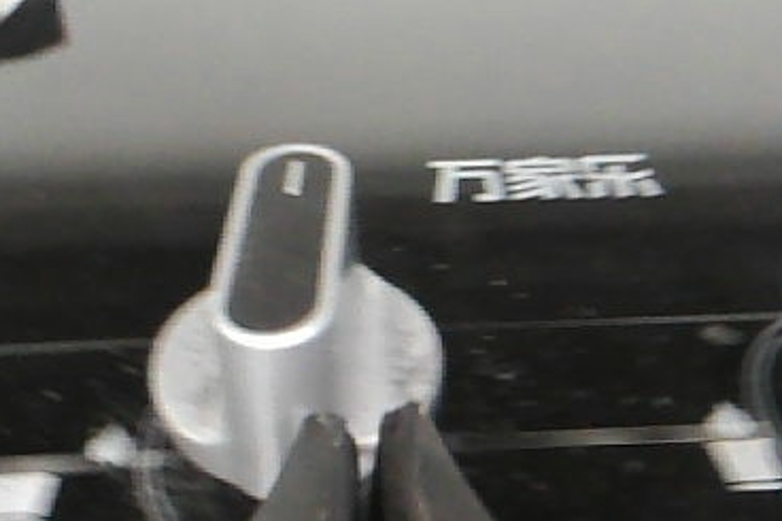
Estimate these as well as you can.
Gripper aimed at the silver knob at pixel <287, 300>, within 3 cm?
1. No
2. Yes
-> 2
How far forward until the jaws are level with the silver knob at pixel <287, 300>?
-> 0.9 in
